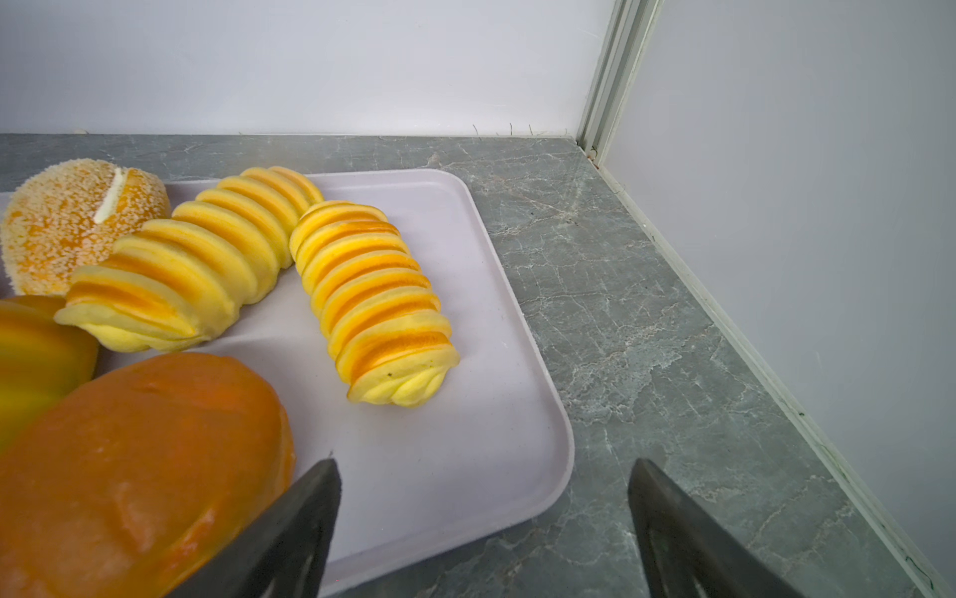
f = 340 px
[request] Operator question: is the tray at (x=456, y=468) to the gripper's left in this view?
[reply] Yep
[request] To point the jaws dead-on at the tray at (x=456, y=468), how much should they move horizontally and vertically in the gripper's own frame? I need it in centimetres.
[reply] left by 1.2, then down by 6.1
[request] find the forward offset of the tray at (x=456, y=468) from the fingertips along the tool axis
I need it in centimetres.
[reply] 4.9
